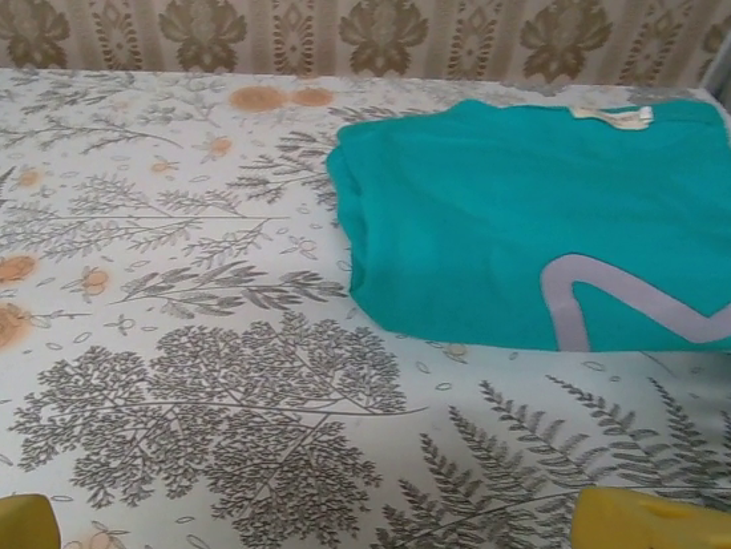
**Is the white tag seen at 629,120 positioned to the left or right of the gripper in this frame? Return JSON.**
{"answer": "right"}

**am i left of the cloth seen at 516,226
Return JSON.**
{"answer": true}

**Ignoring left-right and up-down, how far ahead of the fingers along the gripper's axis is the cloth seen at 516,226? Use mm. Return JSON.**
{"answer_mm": 148}

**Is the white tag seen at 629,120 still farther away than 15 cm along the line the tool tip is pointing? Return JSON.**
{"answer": true}

